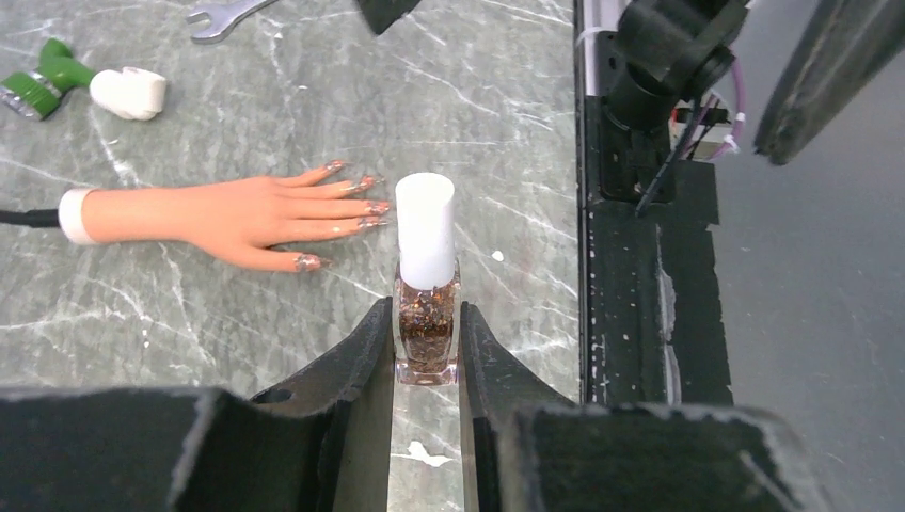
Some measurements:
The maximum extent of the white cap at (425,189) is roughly 3 cm.
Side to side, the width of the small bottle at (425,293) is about 2 cm.
